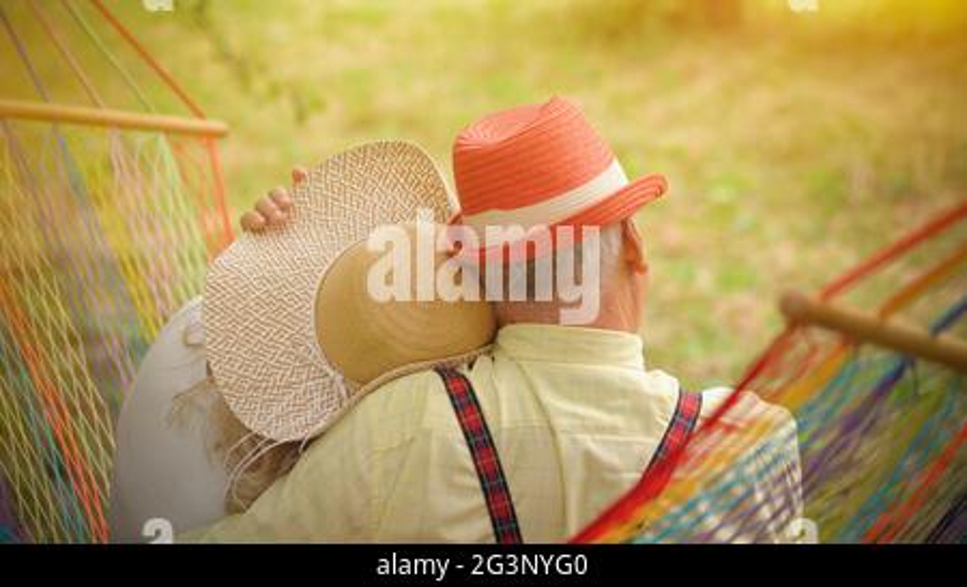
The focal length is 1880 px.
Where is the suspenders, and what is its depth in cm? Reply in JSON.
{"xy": [493, 459], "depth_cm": 212.2}
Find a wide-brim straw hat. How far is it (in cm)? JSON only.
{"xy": [325, 302], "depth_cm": 233.3}
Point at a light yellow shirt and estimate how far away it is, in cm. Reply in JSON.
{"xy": [426, 459], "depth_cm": 212.2}
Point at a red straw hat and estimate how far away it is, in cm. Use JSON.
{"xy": [542, 173], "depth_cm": 217.7}
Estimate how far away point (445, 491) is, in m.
2.119
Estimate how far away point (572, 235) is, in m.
2.162
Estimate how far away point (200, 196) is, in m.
2.957
